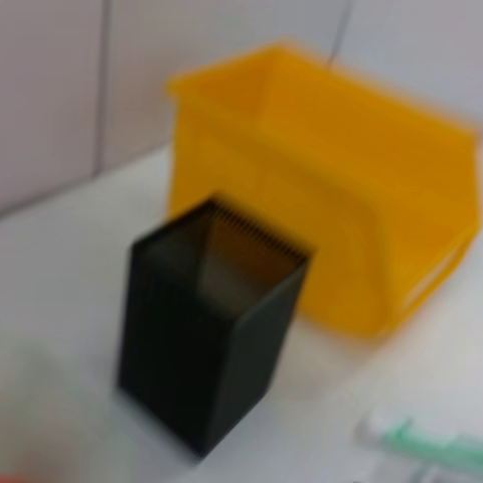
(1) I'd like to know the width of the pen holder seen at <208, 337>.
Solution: About 9.7 centimetres, judging by the image.
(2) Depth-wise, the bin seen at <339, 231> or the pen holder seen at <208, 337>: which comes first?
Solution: The pen holder.
